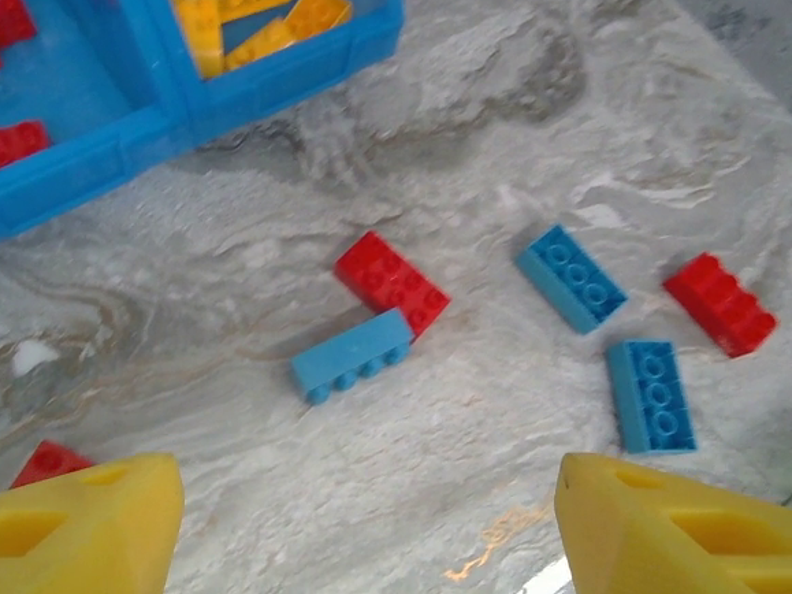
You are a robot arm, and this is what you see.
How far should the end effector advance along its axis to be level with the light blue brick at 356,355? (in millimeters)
approximately 163 mm
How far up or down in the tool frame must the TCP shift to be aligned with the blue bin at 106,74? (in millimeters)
up by 44 mm
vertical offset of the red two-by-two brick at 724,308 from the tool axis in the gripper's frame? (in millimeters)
down by 88 mm
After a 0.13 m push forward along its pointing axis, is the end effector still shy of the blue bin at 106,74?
yes
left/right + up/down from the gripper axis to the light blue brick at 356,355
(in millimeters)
left by 6 mm / down by 81 mm
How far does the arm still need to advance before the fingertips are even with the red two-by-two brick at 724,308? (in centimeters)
approximately 22.9 cm
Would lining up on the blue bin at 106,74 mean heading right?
no
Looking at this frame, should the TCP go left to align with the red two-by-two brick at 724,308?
no
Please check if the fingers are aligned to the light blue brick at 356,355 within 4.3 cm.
no
